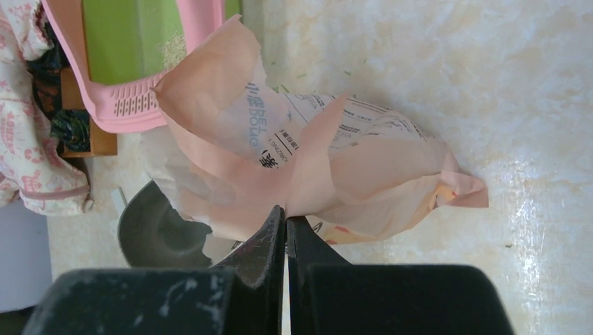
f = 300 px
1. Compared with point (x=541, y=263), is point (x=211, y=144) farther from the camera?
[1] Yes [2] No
2
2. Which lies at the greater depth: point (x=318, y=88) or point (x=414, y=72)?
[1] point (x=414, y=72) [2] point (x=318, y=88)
2
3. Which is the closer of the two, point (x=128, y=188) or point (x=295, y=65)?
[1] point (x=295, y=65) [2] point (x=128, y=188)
1
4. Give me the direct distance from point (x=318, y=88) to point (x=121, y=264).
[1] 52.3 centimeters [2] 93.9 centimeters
1
